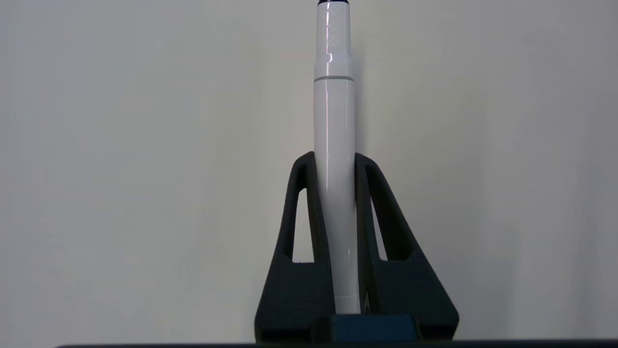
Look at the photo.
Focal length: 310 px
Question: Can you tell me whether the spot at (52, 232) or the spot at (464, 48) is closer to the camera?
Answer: spot at (464, 48)

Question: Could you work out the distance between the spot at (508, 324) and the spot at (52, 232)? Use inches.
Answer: 10.1

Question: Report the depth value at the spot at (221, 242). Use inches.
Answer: 6.7

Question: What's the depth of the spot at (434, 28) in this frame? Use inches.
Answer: 6.6

